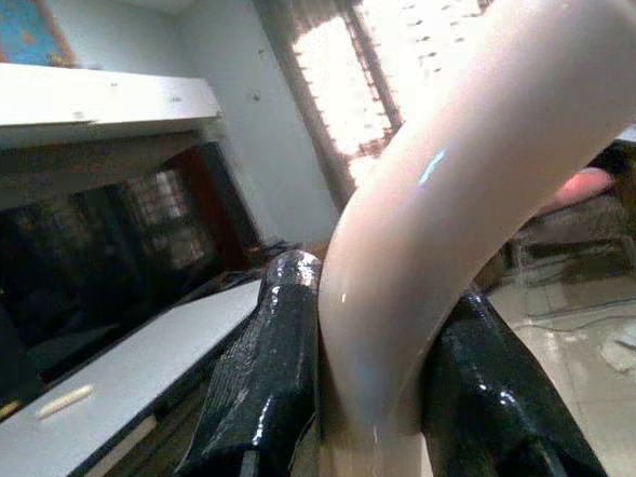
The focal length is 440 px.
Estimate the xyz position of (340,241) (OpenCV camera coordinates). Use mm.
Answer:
(4, 0, 71)

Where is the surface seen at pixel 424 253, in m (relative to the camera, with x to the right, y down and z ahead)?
(0.015, 0.002, 0.061)

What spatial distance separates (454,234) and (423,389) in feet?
0.090

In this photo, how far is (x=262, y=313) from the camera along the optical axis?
7.1cm

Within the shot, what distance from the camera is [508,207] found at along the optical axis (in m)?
0.060

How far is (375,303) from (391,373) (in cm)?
1.2

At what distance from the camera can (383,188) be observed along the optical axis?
6.4cm

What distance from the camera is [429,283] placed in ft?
0.203

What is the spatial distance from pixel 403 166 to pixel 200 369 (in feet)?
3.085

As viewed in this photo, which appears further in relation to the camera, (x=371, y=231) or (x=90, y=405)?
(x=90, y=405)

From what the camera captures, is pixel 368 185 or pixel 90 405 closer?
pixel 368 185

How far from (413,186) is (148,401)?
2.988 feet

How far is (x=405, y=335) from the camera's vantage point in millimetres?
65

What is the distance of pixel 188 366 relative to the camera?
3.066ft

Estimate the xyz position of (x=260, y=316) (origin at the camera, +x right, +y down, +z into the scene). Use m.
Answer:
(-0.009, 0.013, 0.071)

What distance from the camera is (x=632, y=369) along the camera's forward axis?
1176 mm

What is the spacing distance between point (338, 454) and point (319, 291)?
29mm

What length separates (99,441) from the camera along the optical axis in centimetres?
76.2

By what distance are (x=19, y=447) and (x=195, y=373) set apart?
373 millimetres

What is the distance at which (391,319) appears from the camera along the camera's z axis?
6.4cm
